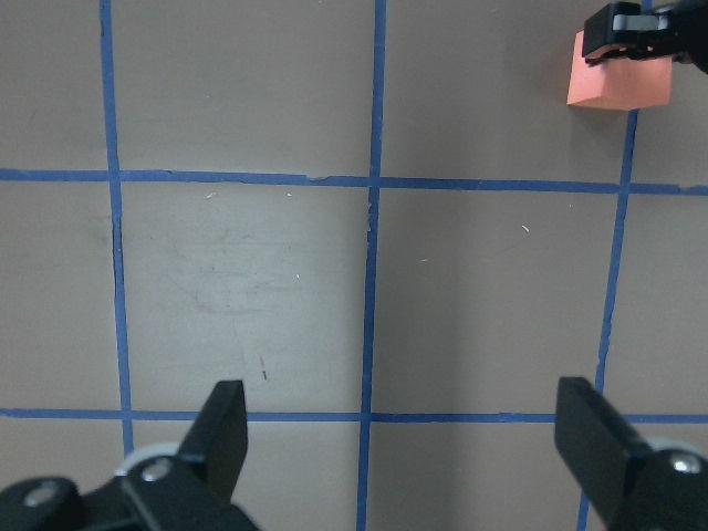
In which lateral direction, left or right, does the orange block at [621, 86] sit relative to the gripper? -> right
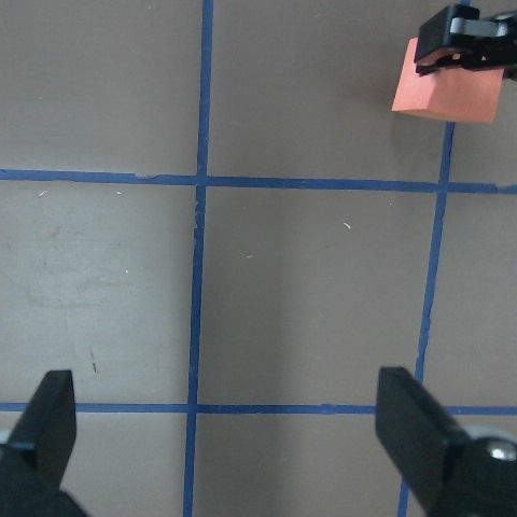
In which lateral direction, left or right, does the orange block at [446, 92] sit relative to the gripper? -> right
